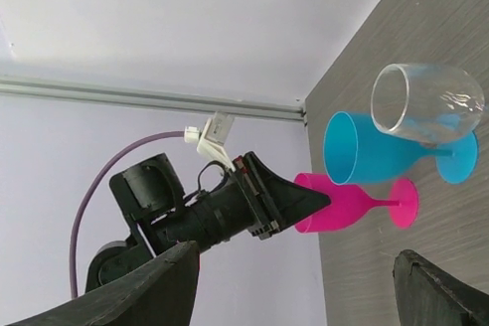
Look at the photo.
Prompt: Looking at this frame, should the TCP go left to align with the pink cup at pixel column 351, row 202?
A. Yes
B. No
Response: B

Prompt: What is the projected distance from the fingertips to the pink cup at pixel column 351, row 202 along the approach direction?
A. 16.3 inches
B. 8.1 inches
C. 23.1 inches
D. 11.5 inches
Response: D

